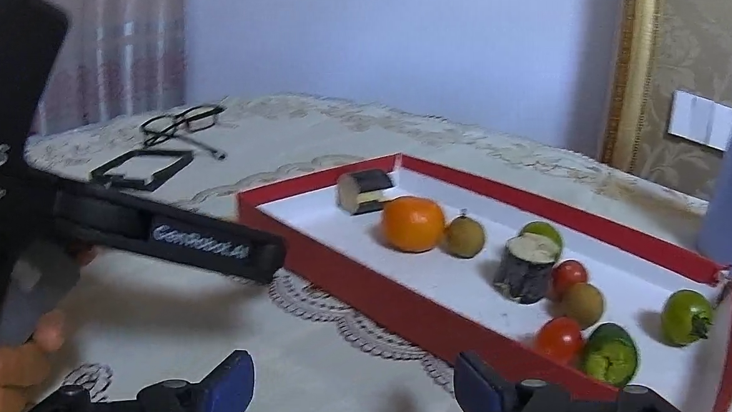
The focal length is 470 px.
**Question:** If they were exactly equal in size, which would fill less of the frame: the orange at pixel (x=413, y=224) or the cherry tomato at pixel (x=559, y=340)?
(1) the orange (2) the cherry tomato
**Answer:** 1

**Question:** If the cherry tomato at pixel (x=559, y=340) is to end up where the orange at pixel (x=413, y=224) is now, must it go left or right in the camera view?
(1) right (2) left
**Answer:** 2

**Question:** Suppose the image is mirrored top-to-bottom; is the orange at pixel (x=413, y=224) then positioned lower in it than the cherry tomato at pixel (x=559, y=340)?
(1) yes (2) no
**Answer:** 1

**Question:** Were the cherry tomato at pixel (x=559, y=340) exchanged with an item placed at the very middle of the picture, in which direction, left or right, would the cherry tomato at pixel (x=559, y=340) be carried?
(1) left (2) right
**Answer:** 1

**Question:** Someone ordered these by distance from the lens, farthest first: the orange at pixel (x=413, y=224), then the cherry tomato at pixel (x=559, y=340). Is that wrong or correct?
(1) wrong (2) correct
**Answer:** 2

